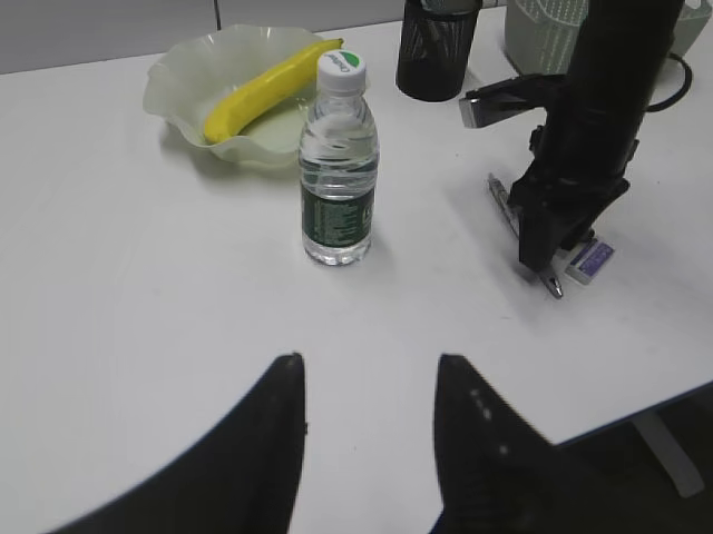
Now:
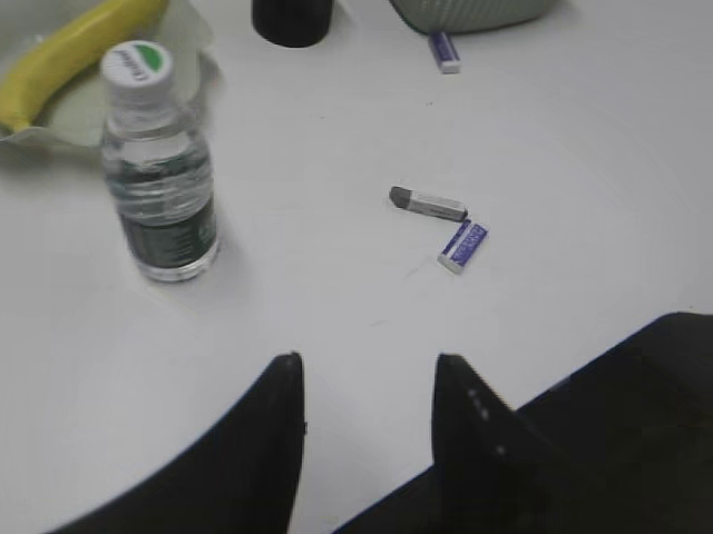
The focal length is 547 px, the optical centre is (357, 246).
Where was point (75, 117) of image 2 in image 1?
[259, 144]
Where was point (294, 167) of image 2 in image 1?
[432, 188]
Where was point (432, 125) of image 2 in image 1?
hidden
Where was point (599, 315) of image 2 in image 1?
out of view
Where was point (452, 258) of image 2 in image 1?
[580, 269]
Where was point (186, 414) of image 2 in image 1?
[340, 367]
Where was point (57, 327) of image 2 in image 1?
[240, 291]
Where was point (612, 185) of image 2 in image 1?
out of view
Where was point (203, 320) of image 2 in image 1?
[355, 298]
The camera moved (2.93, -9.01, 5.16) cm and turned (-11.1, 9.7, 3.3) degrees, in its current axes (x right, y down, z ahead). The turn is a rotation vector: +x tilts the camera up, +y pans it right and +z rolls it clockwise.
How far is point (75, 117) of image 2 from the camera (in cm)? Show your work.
Same point in image 1: (259, 144)
Lens distortion: small
With the camera's turn undone = (259, 144) rotated by (11.1, -9.7, -3.3) degrees = (141, 30)
Parallax in y = 30 - 117 = -87 px
Pixels from centre = 30 - 246 = -216 px
Depth = (focal length * move down - pixels from centre * move ahead) / parallax = (547 * (-9.01) - (-216) * 5.16) / (-87) = (-4928.47 - (-1114.56)) / (-87) = -3813.91 / (-87) = 43.8 cm
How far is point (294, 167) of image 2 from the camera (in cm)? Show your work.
Same point in image 1: (432, 188)
Lens distortion: small
With the camera's turn undone = (432, 188) rotated by (11.1, -9.7, -3.3) degrees = (333, 76)
Parallax in y = 76 - 167 = -91 px
Pixels from centre = 76 - 246 = -170 px
Depth = (focal length * move down - pixels from centre * move ahead) / parallax = (547 * (-9.01) - (-170) * 5.16) / (-91) = (-4928.47 - (-877.2)) / (-91) = -4051.27 / (-91) = 44.5 cm
